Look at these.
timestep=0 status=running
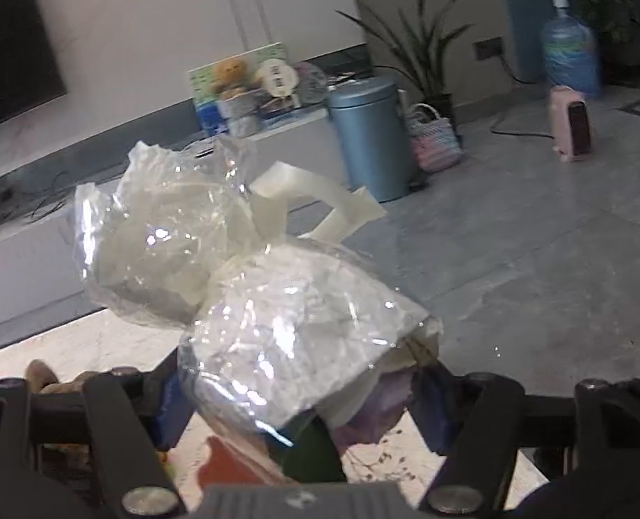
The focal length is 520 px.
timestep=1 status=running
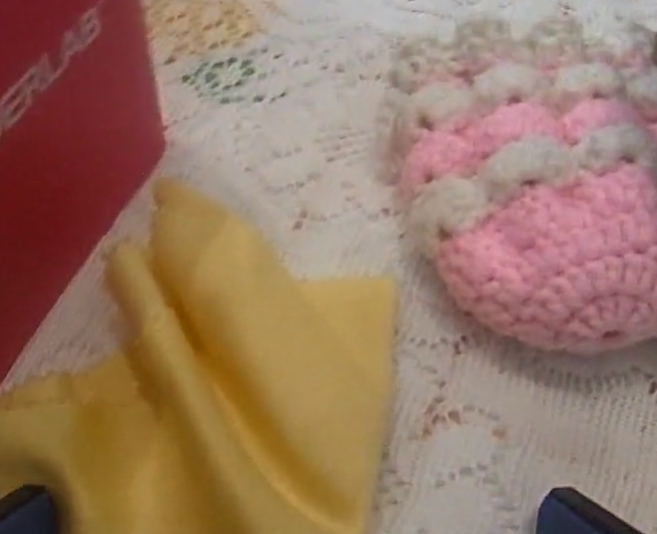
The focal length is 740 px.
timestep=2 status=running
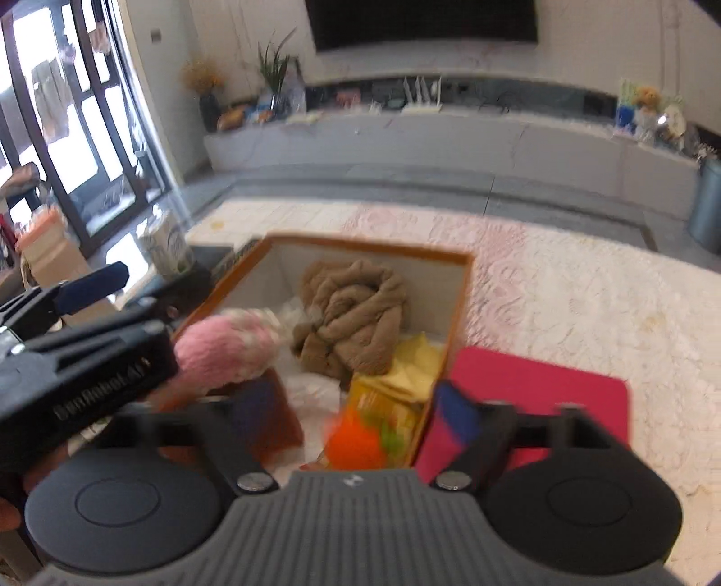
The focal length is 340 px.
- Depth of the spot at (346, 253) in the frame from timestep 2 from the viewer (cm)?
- ~31 cm
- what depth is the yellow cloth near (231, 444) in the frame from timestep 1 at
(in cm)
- ~14 cm
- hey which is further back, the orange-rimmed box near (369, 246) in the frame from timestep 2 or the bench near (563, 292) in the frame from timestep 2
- The bench
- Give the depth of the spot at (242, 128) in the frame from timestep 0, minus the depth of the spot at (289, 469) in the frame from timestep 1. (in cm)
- 170 cm
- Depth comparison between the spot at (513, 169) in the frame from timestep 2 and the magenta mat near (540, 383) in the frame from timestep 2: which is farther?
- The spot at (513, 169) in the frame from timestep 2
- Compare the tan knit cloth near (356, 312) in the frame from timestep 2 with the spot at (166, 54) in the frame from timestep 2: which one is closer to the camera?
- The tan knit cloth near (356, 312) in the frame from timestep 2
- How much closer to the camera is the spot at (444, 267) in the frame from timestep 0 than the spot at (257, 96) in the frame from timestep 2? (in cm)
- 68 cm
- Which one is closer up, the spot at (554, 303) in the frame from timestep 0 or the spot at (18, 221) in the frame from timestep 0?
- The spot at (554, 303) in the frame from timestep 0
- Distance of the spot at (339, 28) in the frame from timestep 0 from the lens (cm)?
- ~195 cm
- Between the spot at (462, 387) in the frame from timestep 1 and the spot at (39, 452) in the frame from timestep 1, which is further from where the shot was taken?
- The spot at (462, 387) in the frame from timestep 1
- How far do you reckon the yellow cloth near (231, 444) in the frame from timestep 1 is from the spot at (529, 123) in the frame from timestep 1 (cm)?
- ~9 cm
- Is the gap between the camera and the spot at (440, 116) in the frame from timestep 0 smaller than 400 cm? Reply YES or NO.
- YES
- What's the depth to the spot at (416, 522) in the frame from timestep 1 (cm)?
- ~14 cm
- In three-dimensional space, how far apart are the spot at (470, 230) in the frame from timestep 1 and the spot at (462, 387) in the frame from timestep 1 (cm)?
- ~3 cm
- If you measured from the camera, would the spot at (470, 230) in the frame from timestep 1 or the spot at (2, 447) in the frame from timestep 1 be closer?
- The spot at (2, 447) in the frame from timestep 1
